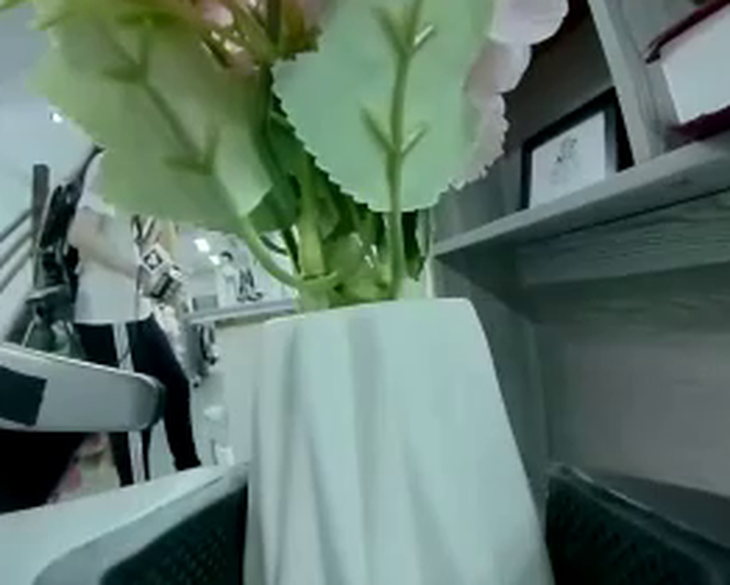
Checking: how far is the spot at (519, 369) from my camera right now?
about 49.4 cm
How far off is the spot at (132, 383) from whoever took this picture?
about 17.0 cm
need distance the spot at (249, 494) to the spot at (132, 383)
about 11.9 cm
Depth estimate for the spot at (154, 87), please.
about 7.1 cm
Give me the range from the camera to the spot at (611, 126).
about 32.8 cm
